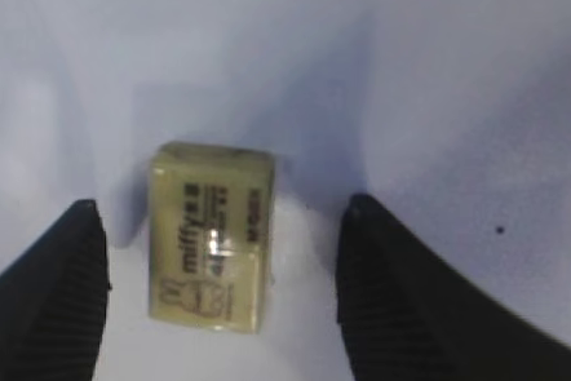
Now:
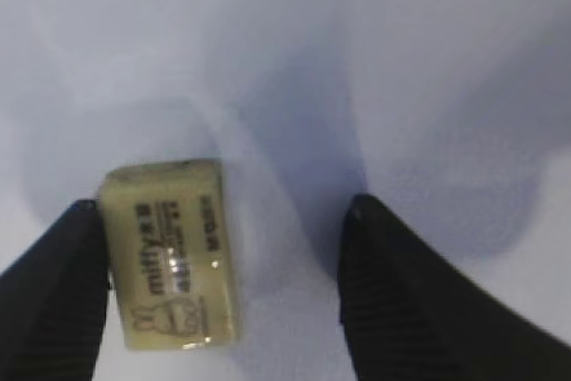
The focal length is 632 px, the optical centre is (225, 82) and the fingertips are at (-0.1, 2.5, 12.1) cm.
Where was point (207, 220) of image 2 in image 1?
[252, 211]
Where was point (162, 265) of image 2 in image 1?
[199, 245]
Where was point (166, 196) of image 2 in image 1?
[216, 181]
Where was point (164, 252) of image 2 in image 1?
[204, 233]
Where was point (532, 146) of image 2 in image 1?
out of view
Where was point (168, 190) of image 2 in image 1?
[220, 176]
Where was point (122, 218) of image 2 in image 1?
[169, 194]
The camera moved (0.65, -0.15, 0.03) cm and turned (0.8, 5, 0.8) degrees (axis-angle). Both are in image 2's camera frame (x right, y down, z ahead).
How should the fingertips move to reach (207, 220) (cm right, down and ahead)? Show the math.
In image 1: (252, 211)
Lens distortion: small
With the camera's turn undone = (252, 211) rotated by (-0.8, -5, -0.8) degrees = (199, 220)
Shift in x = 199 − 207 = -8 px, too small to triangulate
Depth ≈ 11.2 cm
Right of the camera = (x − centre x) × depth / focal length = (207 − 225) × 11.2 / 632 = -0.3 cm
Down from the camera = (y − centre y) × depth / focal length = (220 − 82) × 11.2 / 632 = 2.4 cm
Offset = (right, down, depth) − fingertips = (-0.3, 2.4, 11.2) − (-0.1, 2.5, 12.1) = (-0.2, -0.1, -0.9) cm
Between the fingers? yes
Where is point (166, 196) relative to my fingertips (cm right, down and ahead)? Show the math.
In image 1: (216, 181)
Lens distortion: small
With the camera's turn undone = (216, 181) rotated by (-0.8, -5, -0.8) degrees = (162, 191)
Shift in y = 191 − 196 = -5 px, too small to triangulate
Depth ≈ 11.2 cm
Right of the camera = (x − centre x) × depth / focal length = (166 − 225) × 11.2 / 632 = -1.0 cm
Down from the camera = (y − centre y) × depth / focal length = (196 − 82) × 11.2 / 632 = 2.0 cm
Offset = (right, down, depth) − fingertips = (-1.0, 2.0, 11.2) − (-0.1, 2.5, 12.1) = (-0.9, -0.5, -0.9) cm
Between the fingers? yes
